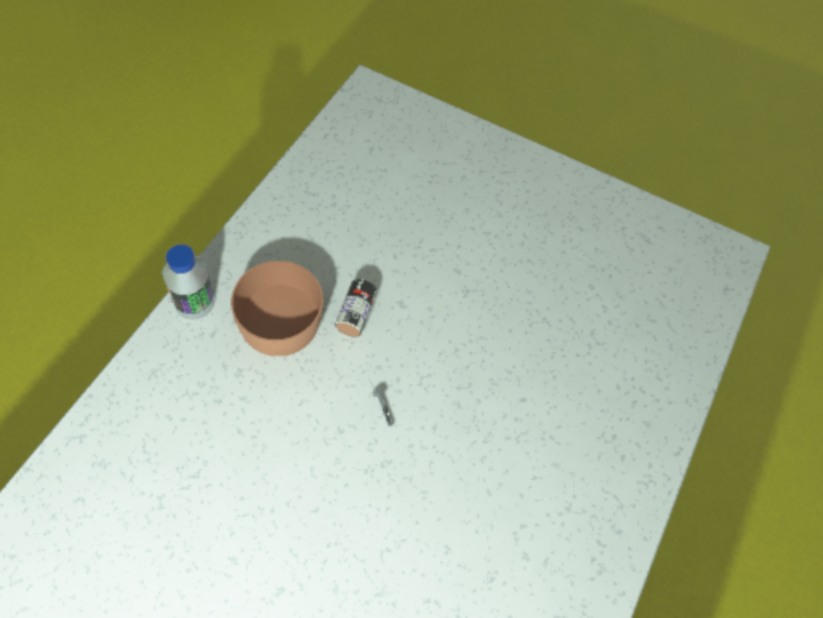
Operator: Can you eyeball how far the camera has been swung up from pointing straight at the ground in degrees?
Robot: 29 deg
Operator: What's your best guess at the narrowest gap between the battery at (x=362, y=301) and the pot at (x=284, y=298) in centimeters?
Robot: 1.7cm
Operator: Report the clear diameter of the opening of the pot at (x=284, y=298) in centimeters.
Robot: 10.1cm
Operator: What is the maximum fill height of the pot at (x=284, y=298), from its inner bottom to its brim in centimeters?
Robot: 4.7cm
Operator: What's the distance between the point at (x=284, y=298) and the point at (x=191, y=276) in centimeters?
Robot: 12.8cm
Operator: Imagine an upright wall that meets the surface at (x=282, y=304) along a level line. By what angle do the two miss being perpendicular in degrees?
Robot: 0 deg
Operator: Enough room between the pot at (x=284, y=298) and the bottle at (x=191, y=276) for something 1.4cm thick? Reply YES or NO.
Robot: YES
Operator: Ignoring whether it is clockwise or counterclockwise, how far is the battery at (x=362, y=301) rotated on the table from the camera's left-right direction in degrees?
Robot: 74 deg
